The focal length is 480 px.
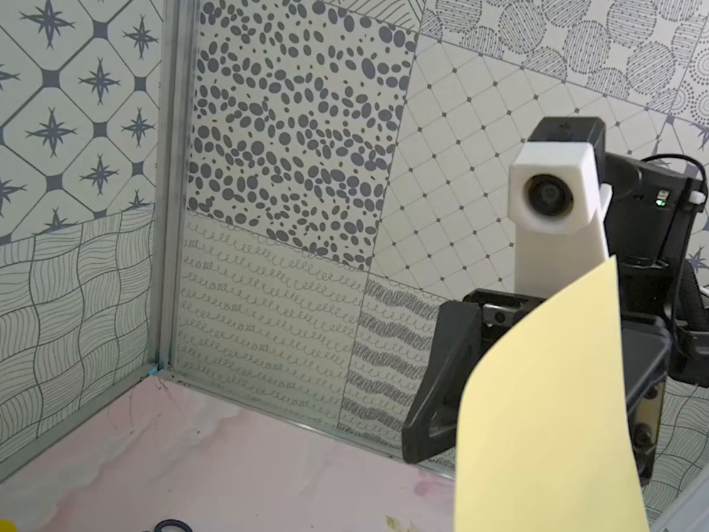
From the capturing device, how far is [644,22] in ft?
1.87

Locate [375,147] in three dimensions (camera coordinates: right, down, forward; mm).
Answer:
(39, -165, 743)

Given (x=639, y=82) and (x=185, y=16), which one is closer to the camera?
(x=639, y=82)

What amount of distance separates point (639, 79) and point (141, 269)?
0.81 meters

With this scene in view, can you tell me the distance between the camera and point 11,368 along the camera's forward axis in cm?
69.7

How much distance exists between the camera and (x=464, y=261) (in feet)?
2.44

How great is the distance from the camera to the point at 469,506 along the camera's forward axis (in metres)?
0.09

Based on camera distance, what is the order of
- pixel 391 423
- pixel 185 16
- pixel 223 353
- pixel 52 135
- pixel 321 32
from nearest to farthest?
pixel 52 135, pixel 321 32, pixel 185 16, pixel 391 423, pixel 223 353

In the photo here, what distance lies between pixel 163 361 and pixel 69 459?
0.879 feet

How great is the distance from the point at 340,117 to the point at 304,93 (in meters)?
0.06

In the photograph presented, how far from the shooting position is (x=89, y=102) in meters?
0.70

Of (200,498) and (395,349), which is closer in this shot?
(200,498)

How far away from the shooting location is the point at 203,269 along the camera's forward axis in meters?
0.91

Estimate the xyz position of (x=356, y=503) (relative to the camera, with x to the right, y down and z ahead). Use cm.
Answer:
(0.7, 33.0, 70.6)

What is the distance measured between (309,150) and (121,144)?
0.25 m

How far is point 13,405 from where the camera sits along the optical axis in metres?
0.71

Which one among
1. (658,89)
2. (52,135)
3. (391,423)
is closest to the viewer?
(658,89)

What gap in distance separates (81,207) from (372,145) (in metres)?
0.39

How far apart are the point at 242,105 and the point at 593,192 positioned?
0.70 m

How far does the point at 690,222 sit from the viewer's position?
0.866 feet

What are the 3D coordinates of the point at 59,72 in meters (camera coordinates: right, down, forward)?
(-0.323, -0.203, 0.651)

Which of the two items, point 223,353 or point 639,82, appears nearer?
point 639,82

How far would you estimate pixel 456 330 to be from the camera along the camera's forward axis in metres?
0.22
